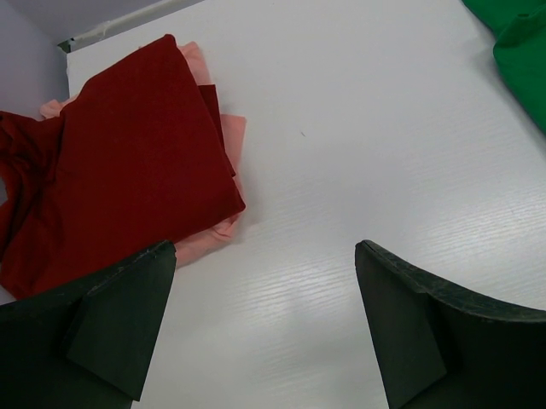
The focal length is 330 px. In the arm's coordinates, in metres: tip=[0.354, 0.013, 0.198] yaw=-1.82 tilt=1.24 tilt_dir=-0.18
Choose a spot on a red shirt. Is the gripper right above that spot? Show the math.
Red shirt: at (127, 154)
Going straight down, the gripper lands at: (309, 288)
Offset right in the picture ≈ -0.165 m
Offset up in the picture ≈ 0.126 m
Picture right, in the arm's axes = (cos(yaw), sin(yaw)) = (cos(-1.82), sin(-1.82)) = (-0.247, -0.969)
Picture up, in the arm's axes = (-sin(yaw), cos(yaw)) = (0.969, -0.247)
Move = offset right × picture right + offset up × picture up = -0.165 × (-0.247, -0.969) + 0.126 × (0.969, -0.247) = (0.163, 0.129) m
Target = tip + move = (0.354, 0.013) + (0.163, 0.129) = (0.517, 0.142) m
Distance to move = √(0.163² + 0.129²) = 0.208 m
Lined up (within 0.02 m)? 0.208 ≥ 0.02, so no
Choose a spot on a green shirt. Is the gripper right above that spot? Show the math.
Green shirt: at (525, 60)
Going straight down, the gripper lands at: (309, 288)
Offset right in the picture ≈ 0.227 m
Offset up in the picture ≈ 0.215 m
Picture right, in the arm's axes = (cos(yaw), sin(yaw)) = (cos(-1.82), sin(-1.82)) = (-0.247, -0.969)
Picture up, in the arm's axes = (-sin(yaw), cos(yaw)) = (0.969, -0.247)
Move = offset right × picture right + offset up × picture up = 0.227 × (-0.247, -0.969) + 0.215 × (0.969, -0.247) = (0.152, -0.273) m
Target = tip + move = (0.354, 0.013) + (0.152, -0.273) = (0.506, -0.260) m
Distance to move = √(0.152² + (-0.273)²) = 0.312 m
Lined up (within 0.02 m)? 0.312 ≥ 0.02, so no
